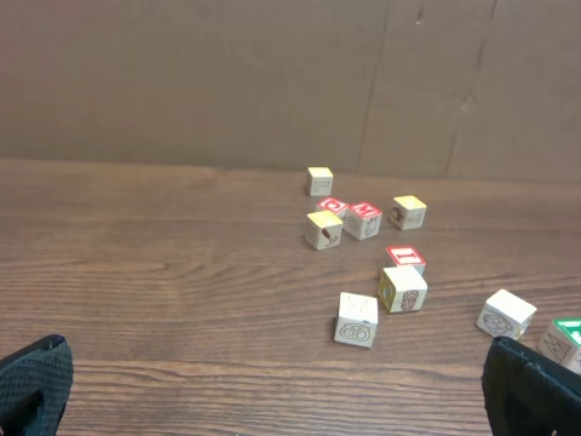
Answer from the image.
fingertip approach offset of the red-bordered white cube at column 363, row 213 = 33.4 cm
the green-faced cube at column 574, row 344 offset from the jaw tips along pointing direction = 15.3 cm
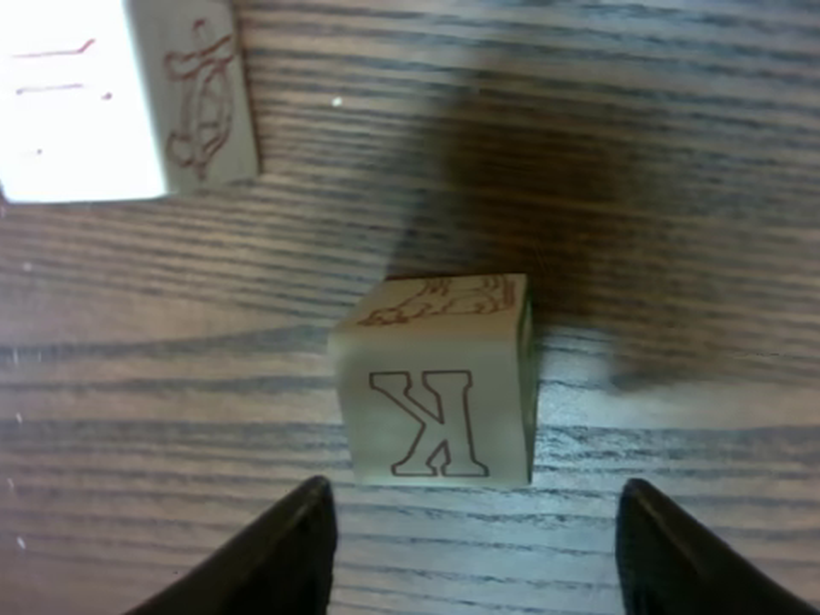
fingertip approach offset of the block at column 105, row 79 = 1.1 cm
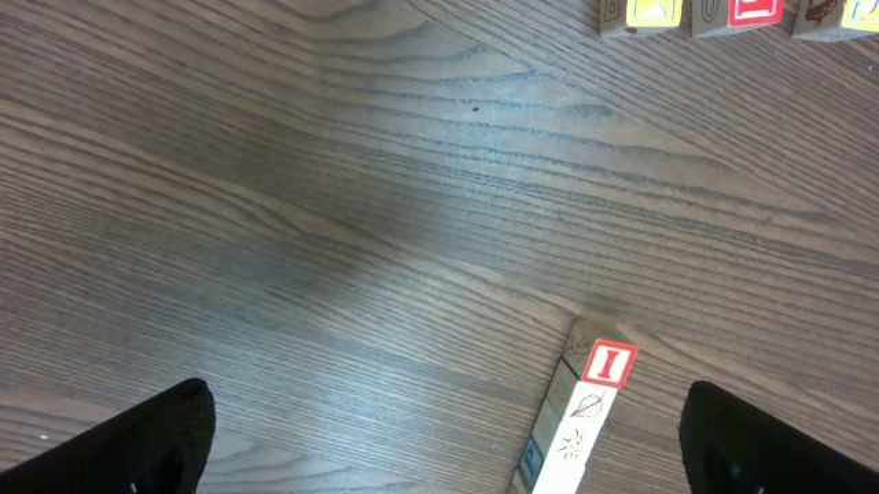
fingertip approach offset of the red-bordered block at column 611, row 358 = 14.7 cm
